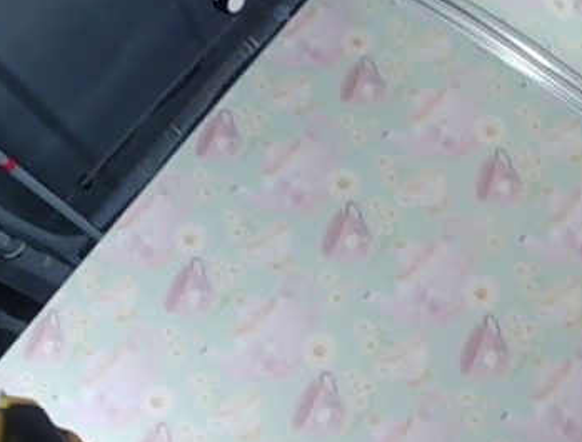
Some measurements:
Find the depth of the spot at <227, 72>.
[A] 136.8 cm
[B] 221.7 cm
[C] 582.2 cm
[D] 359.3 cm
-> D
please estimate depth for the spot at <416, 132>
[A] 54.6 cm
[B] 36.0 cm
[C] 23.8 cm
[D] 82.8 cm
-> D
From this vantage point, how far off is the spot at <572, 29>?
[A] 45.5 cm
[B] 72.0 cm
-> B
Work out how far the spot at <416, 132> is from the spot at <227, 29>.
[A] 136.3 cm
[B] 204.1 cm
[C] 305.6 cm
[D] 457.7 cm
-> C
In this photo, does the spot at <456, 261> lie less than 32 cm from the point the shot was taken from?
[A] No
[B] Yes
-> A
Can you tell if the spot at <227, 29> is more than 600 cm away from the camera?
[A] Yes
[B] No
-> B
